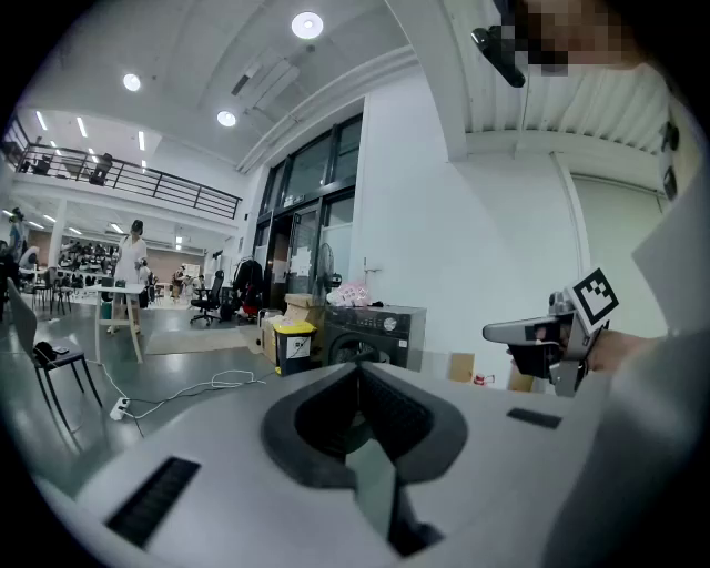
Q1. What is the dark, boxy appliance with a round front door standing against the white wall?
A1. It appears to be a front-loading washing machine.

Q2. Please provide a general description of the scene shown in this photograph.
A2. The photograph shows a large, bright indoor hall with white walls, a grey floor and a railed upper level, viewed through a wide-angle lens. Dark gripper jaws occupy the foreground, and a second hand-held device bearing a black-and-white square marker appears on the right. A front-loading appliance, chairs, tables and several people are visible farther away.

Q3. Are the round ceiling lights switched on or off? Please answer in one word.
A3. On

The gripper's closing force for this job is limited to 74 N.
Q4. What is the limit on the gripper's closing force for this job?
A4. 74 N

Q5. How far does the camera sit from the surface at x=287, y=267? Round it. Reply in plain English.
A5. It's 3.3 m away.

Q6. Compare the surface at x=488, y=285 with the yellow-lidded bin seen at x=294, y=346: which one is closer to the camera? Reply in plain English.
A6. The surface at x=488, y=285 sits closer.

